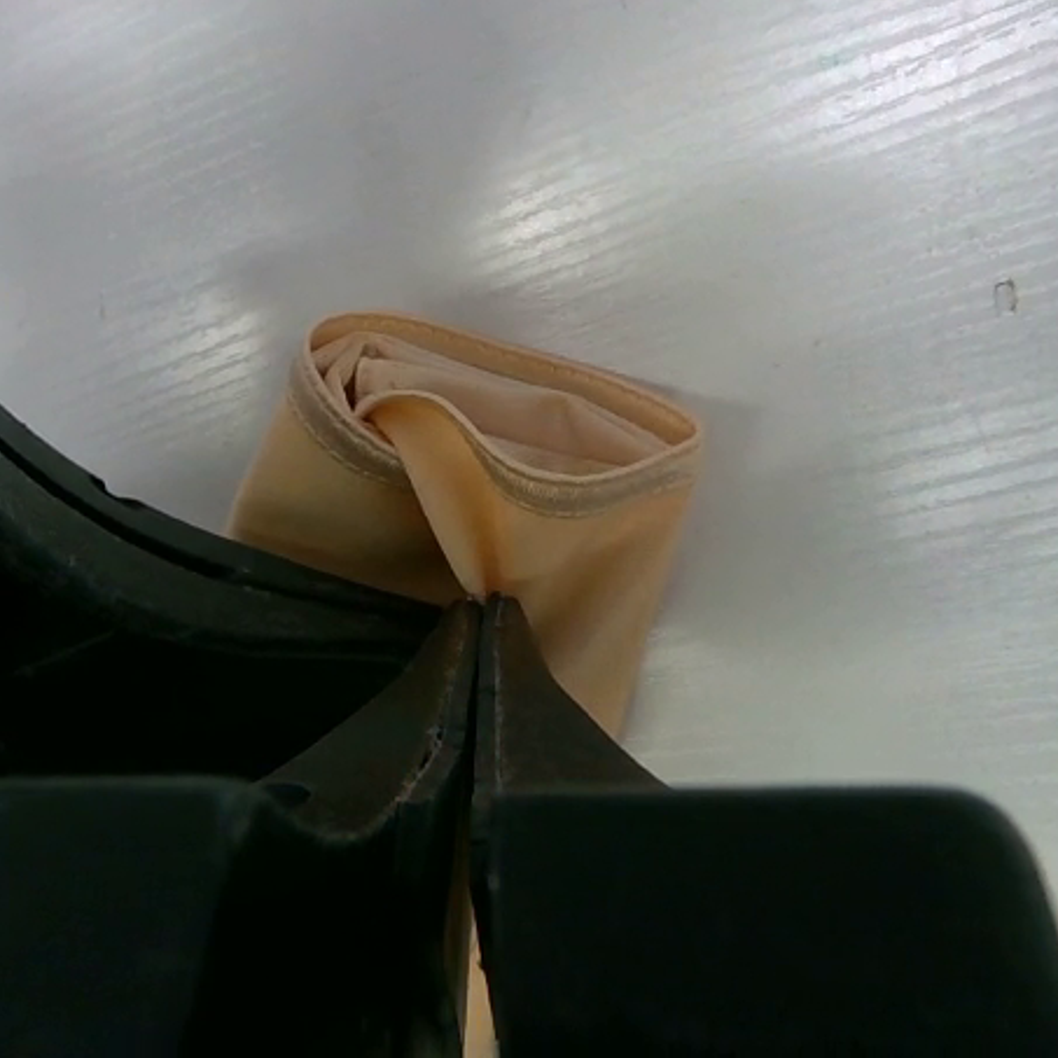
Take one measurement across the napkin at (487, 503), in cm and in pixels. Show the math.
Physical size: about 7.0 cm
Edges: (276, 416), (667, 577)
Apparent size = sqrt((667 - 276)^2 + (577 - 416)^2) = 423 px
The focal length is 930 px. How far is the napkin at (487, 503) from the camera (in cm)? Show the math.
Distance = focal length * physical size / apparent size = 930 * 7.0 / 423 = 15.4 cm
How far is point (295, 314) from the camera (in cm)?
17.4
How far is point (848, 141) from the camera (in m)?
0.139
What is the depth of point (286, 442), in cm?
15.1
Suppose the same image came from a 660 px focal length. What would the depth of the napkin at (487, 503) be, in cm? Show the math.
Distance = focal length * physical size / apparent size = 660 * 7.0 / 423 = 10.9 cm
